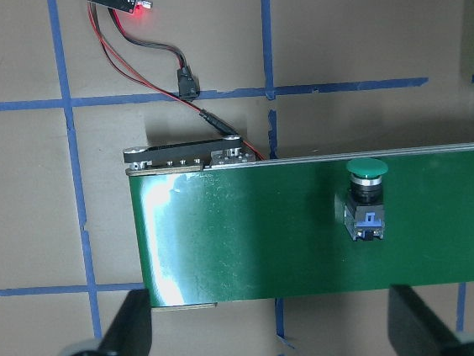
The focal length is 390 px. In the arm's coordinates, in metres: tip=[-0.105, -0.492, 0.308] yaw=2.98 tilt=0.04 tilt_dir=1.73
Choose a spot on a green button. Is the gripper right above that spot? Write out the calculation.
Green button: pixel (363, 167)
Where the gripper would land: (246, 175)
Offset right in the picture ~ 0.114 m
Offset up in the picture ~ 0.009 m
Picture right, in the arm's axes = (cos(yaw), sin(yaw)) = (cos(2.98), sin(2.98)) = (-0.987, 0.161)
Picture up, in the arm's axes = (-sin(yaw), cos(yaw)) = (-0.161, -0.987)
Move = offset right * picture right + offset up * picture up = 0.114 * (-0.987, 0.161) + 0.009 * (-0.161, -0.987) = (-0.114, 0.009) m
Target = tip + move = (-0.105, -0.492) + (-0.114, 0.009) = (-0.219, -0.483) m
Distance to move = sqrt((-0.114)**2 + 0.009**2) = 0.114 m
Lined up (within 0.02 m)? 0.114 >= 0.02, so no
